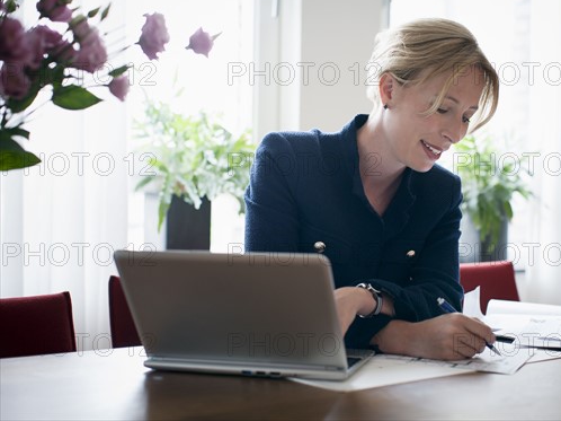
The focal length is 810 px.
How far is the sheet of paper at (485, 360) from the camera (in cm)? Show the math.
Edge pixels: (447, 365), (534, 350)
True span ~ 15.8 cm
Span in pixels = sqrt((534 - 447)**2 + (365 - 350)**2) = 88 px
Distance from the camera = focal length * true span / span in pixels = 810 * 15.8 / 88 = 145.4 cm
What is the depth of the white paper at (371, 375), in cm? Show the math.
Edge pixels: (289, 379), (474, 370)
True span ~ 31.1 cm
Span in pixels = sqrt((474 - 289)**2 + (379 - 370)**2) = 185 px
Distance from the camera = focal length * true span / span in pixels = 810 * 31.1 / 185 = 136.2 cm
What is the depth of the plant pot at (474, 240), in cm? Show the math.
Edge pixels: (460, 238), (508, 238)
True span ~ 21.4 cm
Span in pixels = 508 - 460 = 48 px
Distance from the camera = focal length * true span / span in pixels = 810 * 21.4 / 48 = 361.1 cm
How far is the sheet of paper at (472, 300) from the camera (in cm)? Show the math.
Edge pixels: (476, 287), (480, 319)
True span ~ 7.8 cm
Span in pixels = sqrt((480 - 476)**2 + (319 - 287)**2) = 32 px
Distance from the camera = focal length * true span / span in pixels = 810 * 7.8 / 32 = 197.4 cm
